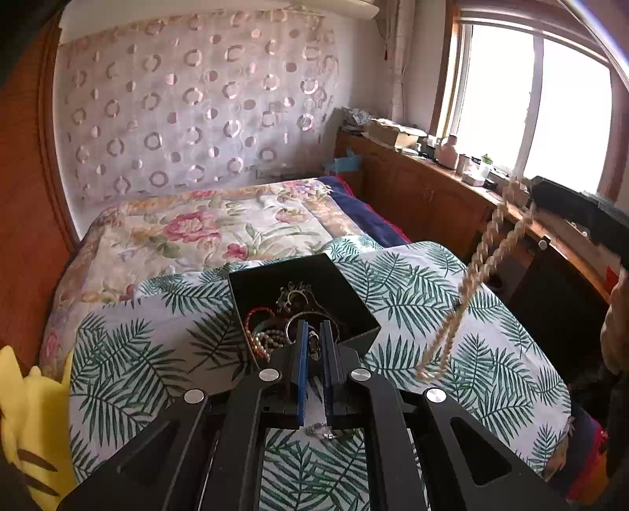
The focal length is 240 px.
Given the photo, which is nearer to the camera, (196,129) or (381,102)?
(196,129)

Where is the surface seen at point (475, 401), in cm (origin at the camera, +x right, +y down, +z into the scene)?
(19.9, 16.4, 21.4)

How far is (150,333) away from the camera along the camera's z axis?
0.245m

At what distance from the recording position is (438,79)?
4.193 ft

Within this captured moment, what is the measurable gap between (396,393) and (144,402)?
254 millimetres

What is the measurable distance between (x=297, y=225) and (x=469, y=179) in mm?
1053

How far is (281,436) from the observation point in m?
0.185

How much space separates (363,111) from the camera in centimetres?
181.0

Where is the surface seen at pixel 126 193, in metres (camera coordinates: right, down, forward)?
(-1.510, -0.601, 1.444)

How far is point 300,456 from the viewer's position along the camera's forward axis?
0.171 metres

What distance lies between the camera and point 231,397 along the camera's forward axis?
0.065m

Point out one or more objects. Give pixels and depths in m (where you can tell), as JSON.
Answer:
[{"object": "necklace", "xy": [471, 275]}, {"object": "black open box", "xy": [355, 320], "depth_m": 0.266}, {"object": "cluttered wooden cabinet", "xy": [432, 184], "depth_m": 1.303}, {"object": "small earring", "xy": [313, 350]}, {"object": "floral bedspread", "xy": [205, 224], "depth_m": 0.961}, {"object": "yellow plush toy", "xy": [23, 412]}]

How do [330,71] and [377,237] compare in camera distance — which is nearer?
[377,237]

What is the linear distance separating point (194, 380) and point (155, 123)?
1.885 m

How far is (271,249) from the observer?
2.818 feet

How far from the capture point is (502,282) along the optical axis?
4.151 ft

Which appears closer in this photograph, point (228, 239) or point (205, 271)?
point (205, 271)

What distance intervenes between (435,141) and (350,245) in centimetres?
132.9
